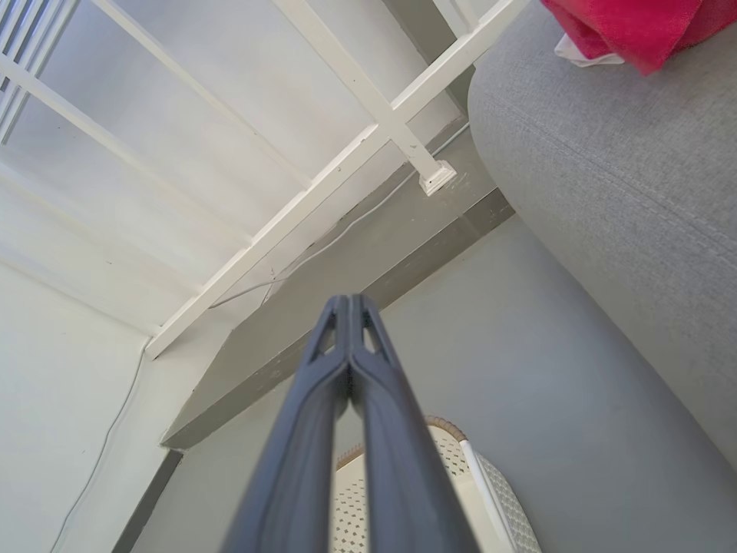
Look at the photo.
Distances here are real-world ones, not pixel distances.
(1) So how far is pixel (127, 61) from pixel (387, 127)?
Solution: About 60.7 centimeters apart.
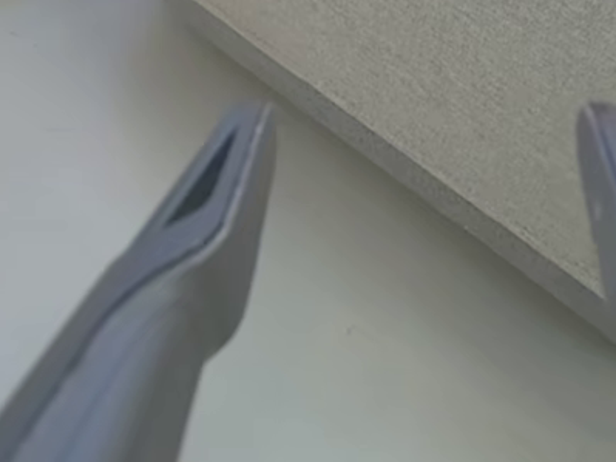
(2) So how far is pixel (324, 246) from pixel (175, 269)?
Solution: About 41.3 centimeters apart.
